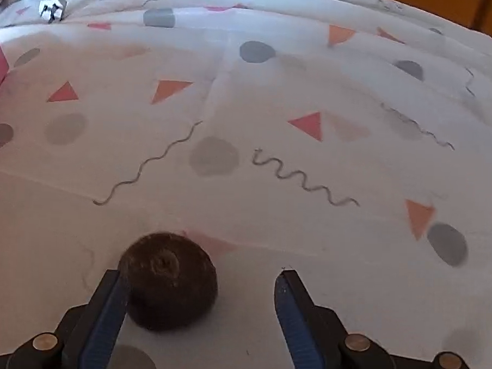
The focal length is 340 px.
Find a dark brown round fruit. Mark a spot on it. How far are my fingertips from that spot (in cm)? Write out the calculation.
Where the fingertips would meet: at (202, 278), depth: about 12.9 cm
Dark brown round fruit: at (170, 280), depth: about 12.8 cm
Ahead = object depth - fingertip depth = 12.8 - 12.9 = -0.1 cm
Right of the fingertips: about -1.3 cm
Down from the fingertips: about 0.0 cm
Total distance = sqrt(ahead^2 + right^2 + down^2) = sqrt((-0.1)^2 + (-1.3)^2 + 0.0^2) = 1.3 cm
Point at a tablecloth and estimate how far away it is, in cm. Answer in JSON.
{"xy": [317, 112], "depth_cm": 21.8}
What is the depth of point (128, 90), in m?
0.23
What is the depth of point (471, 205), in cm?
16.6
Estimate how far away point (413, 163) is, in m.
0.19
